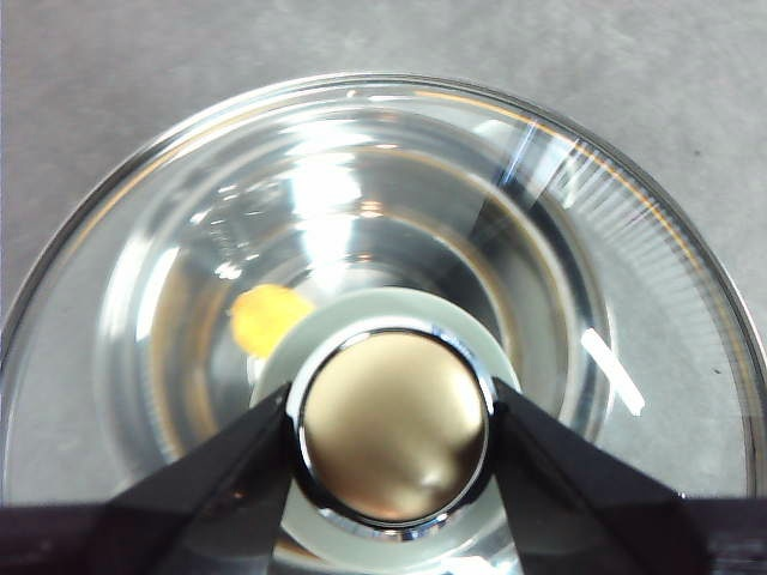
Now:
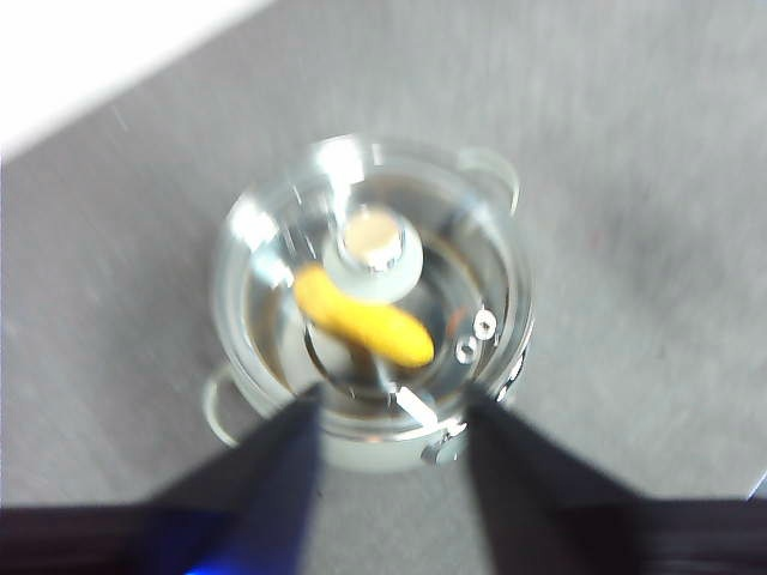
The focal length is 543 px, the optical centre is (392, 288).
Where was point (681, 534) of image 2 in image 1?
on the gripper
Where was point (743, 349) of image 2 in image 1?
out of view
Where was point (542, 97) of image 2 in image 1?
[563, 29]
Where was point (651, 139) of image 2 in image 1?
[697, 93]
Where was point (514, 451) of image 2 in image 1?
on the gripper
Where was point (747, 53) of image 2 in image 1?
out of view
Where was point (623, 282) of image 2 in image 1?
hidden
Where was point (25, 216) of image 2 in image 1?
out of view
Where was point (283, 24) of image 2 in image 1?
out of view
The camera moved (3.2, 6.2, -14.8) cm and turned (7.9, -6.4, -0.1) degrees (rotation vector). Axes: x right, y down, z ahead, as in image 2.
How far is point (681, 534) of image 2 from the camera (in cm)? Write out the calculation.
Match in image 1: it moves with the camera, so can't triangulate
Depth by eye ≈ 5.2 cm
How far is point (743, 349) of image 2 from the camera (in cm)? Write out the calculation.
Match in image 1: out of view, so can't triangulate
Depth by eye ≈ 52.1 cm
